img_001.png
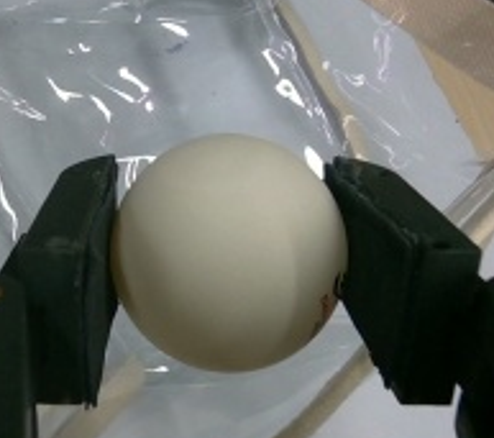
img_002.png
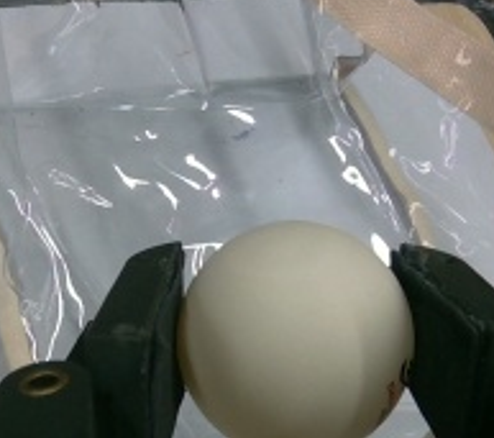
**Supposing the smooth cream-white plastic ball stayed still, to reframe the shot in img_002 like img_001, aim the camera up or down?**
down

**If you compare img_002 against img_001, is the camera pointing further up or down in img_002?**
up

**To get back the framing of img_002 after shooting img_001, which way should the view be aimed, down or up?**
up

